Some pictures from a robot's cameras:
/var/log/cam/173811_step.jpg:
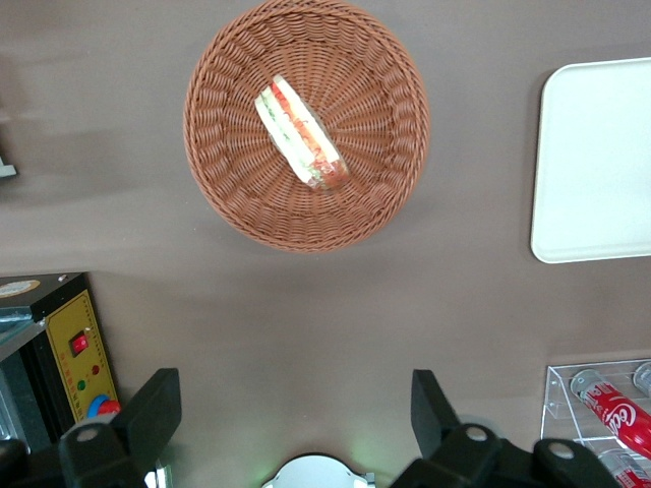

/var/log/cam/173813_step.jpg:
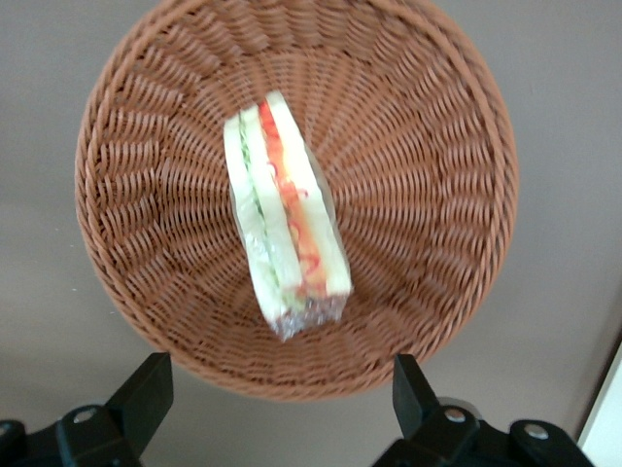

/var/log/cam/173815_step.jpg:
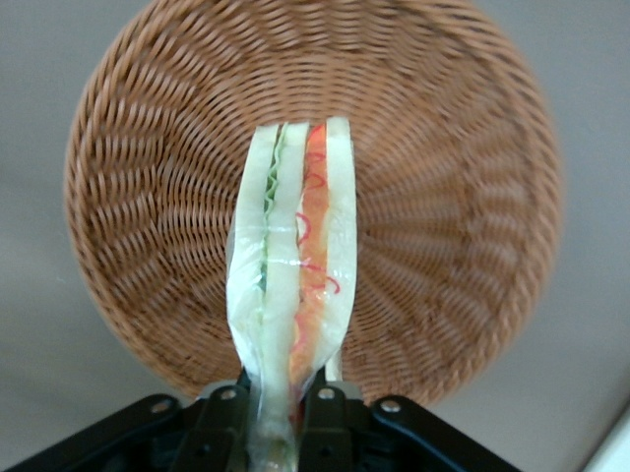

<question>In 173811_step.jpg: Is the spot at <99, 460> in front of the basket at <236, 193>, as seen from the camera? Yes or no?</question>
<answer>yes</answer>
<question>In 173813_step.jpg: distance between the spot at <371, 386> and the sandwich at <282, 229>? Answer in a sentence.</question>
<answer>In the real scene, the spot at <371, 386> and the sandwich at <282, 229> are separated by 0.155 meters, point to point.</answer>
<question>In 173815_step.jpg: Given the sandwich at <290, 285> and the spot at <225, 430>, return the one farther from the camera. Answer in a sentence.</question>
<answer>Between the sandwich at <290, 285> and the spot at <225, 430>, the object deeper in the scene is the sandwich at <290, 285>.</answer>
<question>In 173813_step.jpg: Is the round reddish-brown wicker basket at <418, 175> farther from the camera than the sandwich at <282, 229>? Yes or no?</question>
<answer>yes</answer>
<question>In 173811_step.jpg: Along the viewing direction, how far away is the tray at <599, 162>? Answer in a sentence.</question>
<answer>From the lens, the tray at <599, 162> is about 0.531 meters away.</answer>
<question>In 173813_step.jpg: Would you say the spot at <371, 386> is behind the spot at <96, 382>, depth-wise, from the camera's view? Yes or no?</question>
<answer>no</answer>
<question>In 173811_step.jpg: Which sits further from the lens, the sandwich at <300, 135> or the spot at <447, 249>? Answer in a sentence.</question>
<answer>Between the spot at <447, 249> and the sandwich at <300, 135>, the object deeper in the scene is the spot at <447, 249>.</answer>
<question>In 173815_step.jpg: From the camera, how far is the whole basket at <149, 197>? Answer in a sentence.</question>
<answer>By my estimate, the whole basket at <149, 197> is 0.263 meters from the camera.</answer>
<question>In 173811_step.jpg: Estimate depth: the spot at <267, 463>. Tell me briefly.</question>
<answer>The scene depth at the spot at <267, 463> is 0.686 meters.</answer>
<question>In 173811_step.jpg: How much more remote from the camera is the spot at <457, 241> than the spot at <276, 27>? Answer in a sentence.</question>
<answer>Measured from the camera, the spot at <457, 241> sits behind the spot at <276, 27> by 0.117 meters.</answer>
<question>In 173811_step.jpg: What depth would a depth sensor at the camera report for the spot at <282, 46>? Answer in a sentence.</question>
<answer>Relative to the camera, the spot at <282, 46> sits at a depth of 0.475 meters.</answer>
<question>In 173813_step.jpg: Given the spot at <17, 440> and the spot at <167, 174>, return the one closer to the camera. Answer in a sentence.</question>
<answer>When the spot at <17, 440> and the spot at <167, 174> are compared by distance to the camera, the closer is the spot at <17, 440>.</answer>
